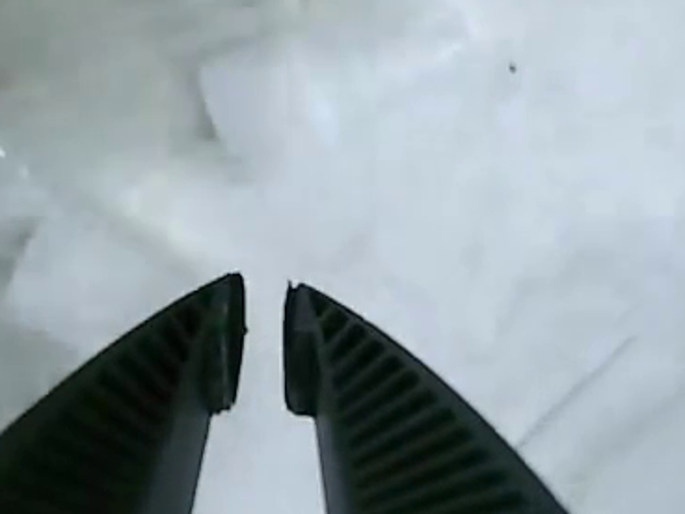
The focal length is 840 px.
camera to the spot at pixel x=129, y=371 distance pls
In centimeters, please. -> Its depth is about 11.2 centimeters.
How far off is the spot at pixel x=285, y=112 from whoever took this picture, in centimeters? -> Around 16.5 centimeters.
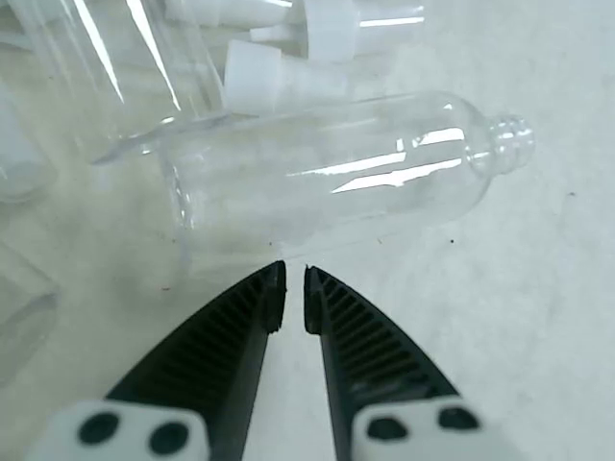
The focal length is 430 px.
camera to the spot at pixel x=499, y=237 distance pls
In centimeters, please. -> Its depth is about 18.1 centimeters.
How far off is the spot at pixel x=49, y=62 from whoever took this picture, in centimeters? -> Around 15.4 centimeters.
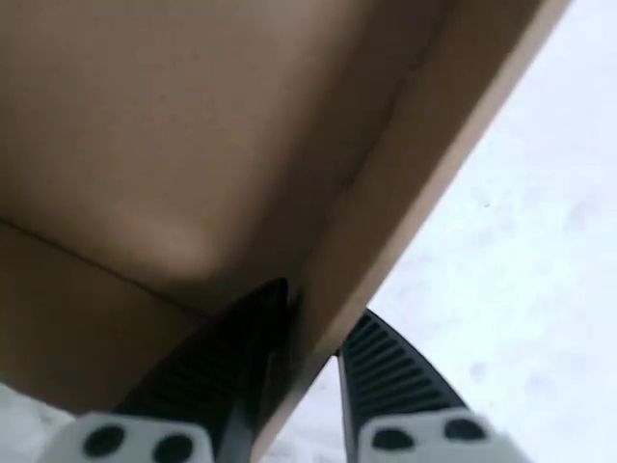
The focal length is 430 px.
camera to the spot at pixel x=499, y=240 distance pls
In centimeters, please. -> Its depth is about 14.0 centimeters.
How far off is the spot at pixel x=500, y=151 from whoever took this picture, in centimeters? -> Around 13.0 centimeters.
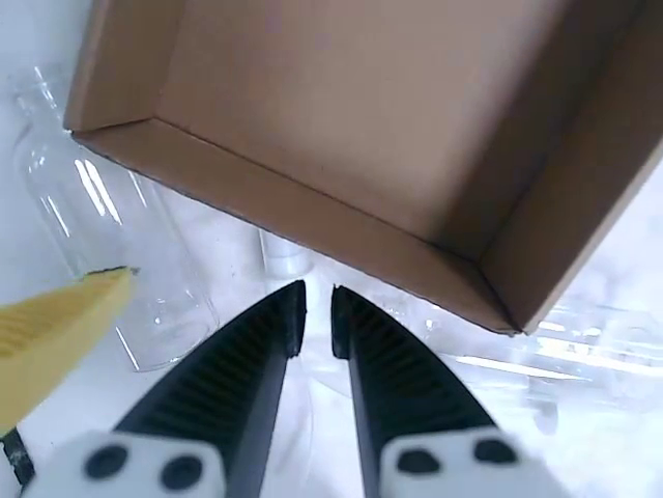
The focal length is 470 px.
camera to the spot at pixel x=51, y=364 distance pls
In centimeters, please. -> Its depth is about 12.3 centimeters.
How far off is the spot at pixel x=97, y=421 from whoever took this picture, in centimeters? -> Around 23.2 centimeters.
